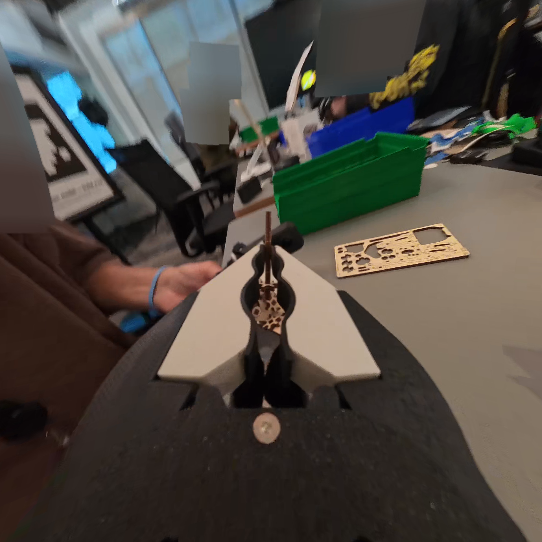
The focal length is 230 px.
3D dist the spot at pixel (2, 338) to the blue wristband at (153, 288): 13.9 centimeters
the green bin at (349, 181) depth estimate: 42.6 centimeters
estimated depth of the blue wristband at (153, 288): 31.2 centimeters
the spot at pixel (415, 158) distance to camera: 40.8 centimeters
